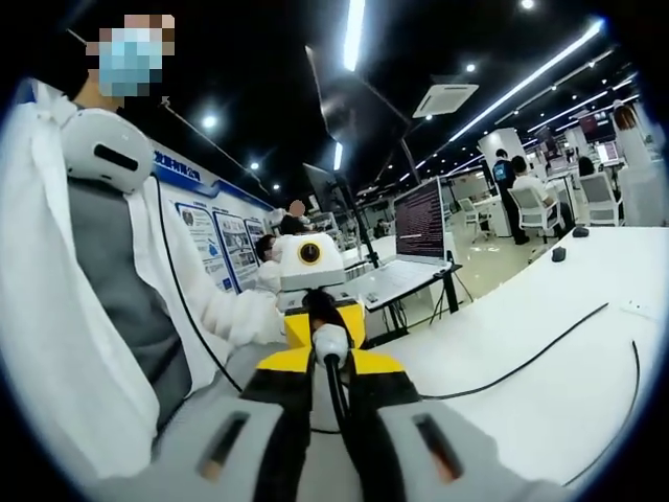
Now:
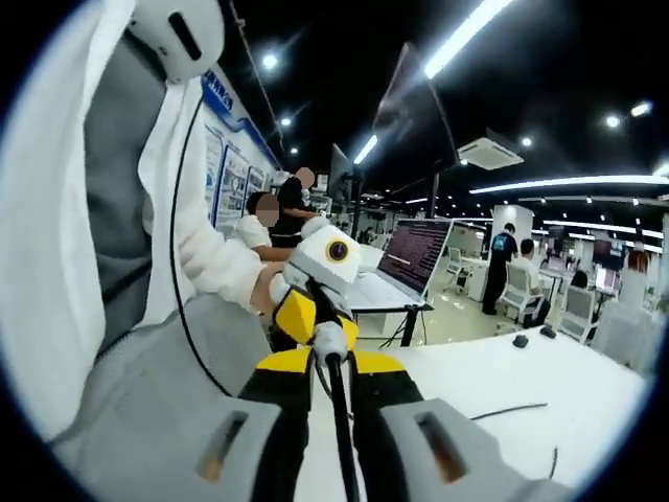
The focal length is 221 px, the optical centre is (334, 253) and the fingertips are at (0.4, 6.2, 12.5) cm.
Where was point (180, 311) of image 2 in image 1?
[224, 368]
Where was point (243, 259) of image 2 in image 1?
[259, 304]
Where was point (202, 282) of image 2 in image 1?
[235, 338]
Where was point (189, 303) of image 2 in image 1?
[230, 359]
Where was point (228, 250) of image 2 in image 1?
[243, 302]
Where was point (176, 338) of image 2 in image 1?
[230, 392]
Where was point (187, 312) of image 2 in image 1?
[230, 367]
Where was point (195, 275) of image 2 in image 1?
[227, 334]
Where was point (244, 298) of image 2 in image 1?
[277, 335]
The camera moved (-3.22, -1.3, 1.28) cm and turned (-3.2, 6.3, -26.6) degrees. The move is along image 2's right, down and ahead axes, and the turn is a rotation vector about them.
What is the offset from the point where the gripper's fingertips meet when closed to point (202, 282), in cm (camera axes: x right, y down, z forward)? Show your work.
Match in image 1: (235, 338)
Lens distortion: too large to triangulate
Depth ≈ 28.4 cm
Right of the camera ≈ -19.5 cm
Down from the camera ≈ 4.4 cm
Offset = (right, down, depth) − fingertips = (-19.5, 4.4, 28.4) − (0.4, 6.2, 12.5) = (-19.9, -1.8, 15.9) cm
Between the fingers? no
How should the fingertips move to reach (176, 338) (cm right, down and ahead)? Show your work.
Match in image 1: (230, 392)
Lens distortion: large, but it mostly cancels out here
Without the rotation = (230, 392) rotated by (3.2, -6.3, 26.6) degrees = (150, 316)
Disparity in x = 150 − 176 = -26 px
Pixels from centre = 150 − 334 = -184 px
Depth = (focal length × move right − pixels from centre × move ahead) ÷ disparity = (221 × (-3.22) − (-184) × 1.28) ÷ (-26) = (-711.62 − (-235.52)) ÷ (-26) = -476.1 ÷ (-26) = 18.3 cm
Right of the camera ≈ -17.3 cm
Down from the camera ≈ 9.3 cm
Offset = (right, down, depth) − fingertips = (-17.3, 9.3, 18.3) − (0.4, 6.2, 12.5) = (-17.7, 3.1, 5.8) cm
Between the fingers? no
